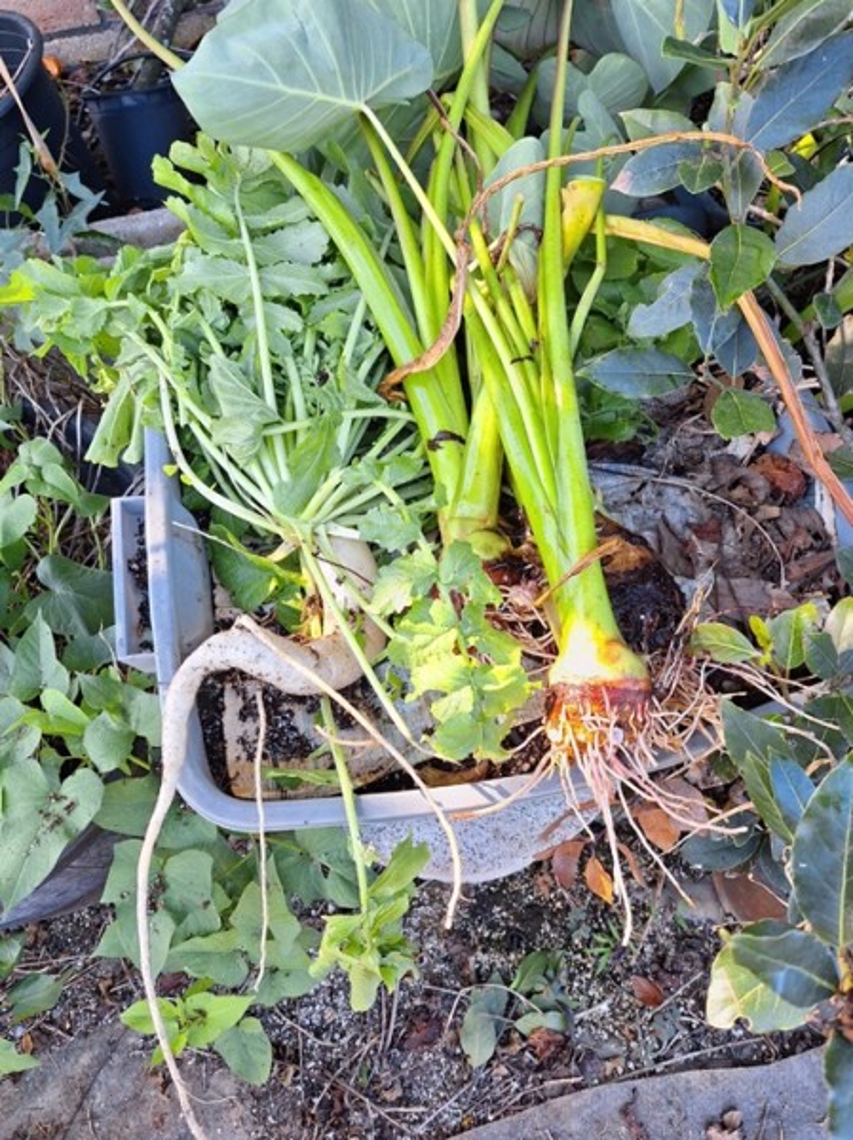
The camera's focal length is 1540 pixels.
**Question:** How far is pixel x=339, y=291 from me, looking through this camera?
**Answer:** 1.43 m

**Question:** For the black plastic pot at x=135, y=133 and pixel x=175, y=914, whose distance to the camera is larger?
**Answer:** the black plastic pot at x=135, y=133

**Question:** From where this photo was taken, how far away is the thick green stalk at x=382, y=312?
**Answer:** 1.39 m

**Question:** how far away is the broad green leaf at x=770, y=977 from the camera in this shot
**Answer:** 1.07 m

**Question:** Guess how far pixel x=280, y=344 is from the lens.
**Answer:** 1.40 m

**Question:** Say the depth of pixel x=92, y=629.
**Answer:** 1.65 m

